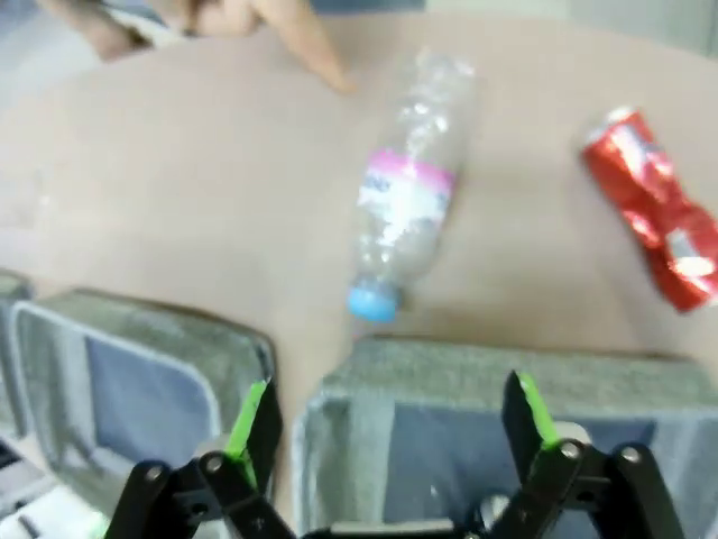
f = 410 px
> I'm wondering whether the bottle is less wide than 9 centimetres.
yep
